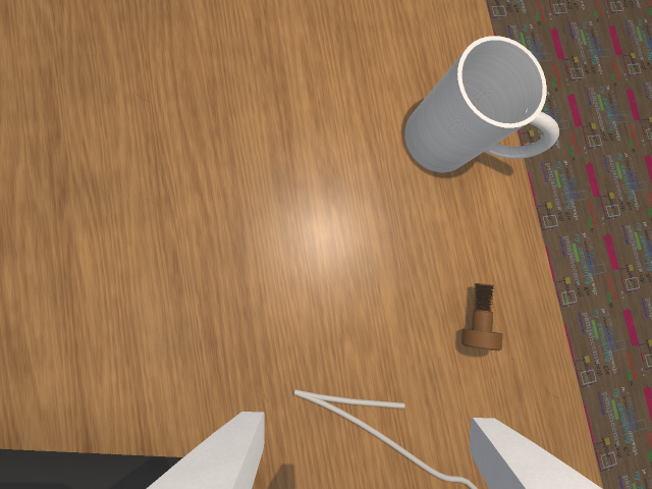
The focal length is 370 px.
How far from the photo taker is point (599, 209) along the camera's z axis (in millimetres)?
1464

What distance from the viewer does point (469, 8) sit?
35.8 cm

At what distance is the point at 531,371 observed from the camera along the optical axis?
0.32m

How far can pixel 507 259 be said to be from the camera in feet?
1.08

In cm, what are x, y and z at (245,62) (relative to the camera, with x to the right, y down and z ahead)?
(-6.8, -15.3, 31.2)

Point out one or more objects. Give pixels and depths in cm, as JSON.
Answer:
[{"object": "bolt", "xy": [482, 322], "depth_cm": 29.4}, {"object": "mug", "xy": [495, 93], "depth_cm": 29.3}]

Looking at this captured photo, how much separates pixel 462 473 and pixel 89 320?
0.31m

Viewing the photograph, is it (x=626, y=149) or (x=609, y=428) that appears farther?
(x=626, y=149)

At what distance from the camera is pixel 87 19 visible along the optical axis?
0.964 ft

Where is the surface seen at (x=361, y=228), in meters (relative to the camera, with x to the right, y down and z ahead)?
(0.029, -0.013, 0.310)

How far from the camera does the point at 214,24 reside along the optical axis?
312mm

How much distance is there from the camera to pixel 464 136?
0.26 m

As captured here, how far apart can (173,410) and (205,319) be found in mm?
67

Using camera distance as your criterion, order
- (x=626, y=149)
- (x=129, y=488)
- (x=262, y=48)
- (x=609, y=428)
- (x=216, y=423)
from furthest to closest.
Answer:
1. (x=626, y=149)
2. (x=609, y=428)
3. (x=262, y=48)
4. (x=216, y=423)
5. (x=129, y=488)

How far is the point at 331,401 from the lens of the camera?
28.7 cm

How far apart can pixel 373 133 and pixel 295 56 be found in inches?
3.72

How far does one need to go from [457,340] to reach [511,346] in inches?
1.99

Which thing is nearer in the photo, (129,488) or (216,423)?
(129,488)
